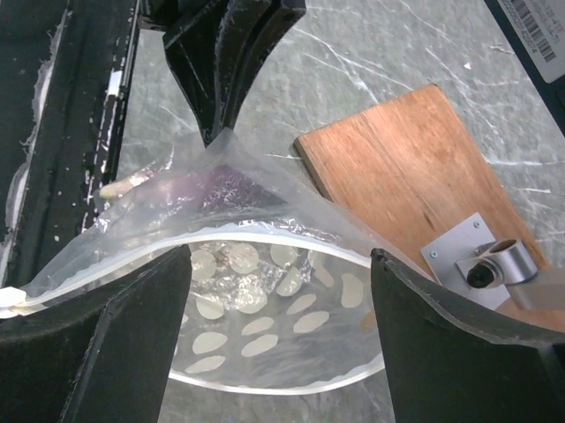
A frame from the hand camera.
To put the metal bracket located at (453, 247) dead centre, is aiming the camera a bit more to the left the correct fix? no
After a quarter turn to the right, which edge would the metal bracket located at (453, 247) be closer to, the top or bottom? bottom
